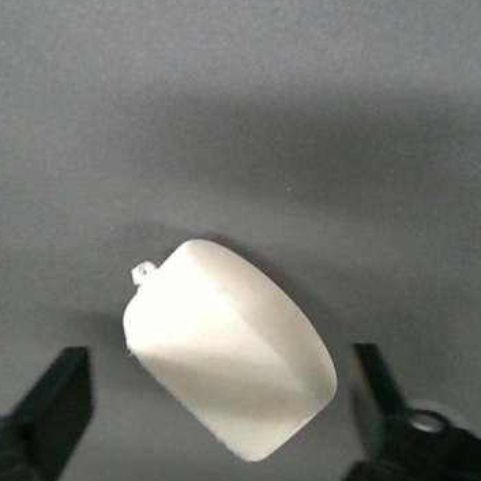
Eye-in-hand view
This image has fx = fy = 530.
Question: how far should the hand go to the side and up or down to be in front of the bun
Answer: 2 mm to the right, then 15 mm up.

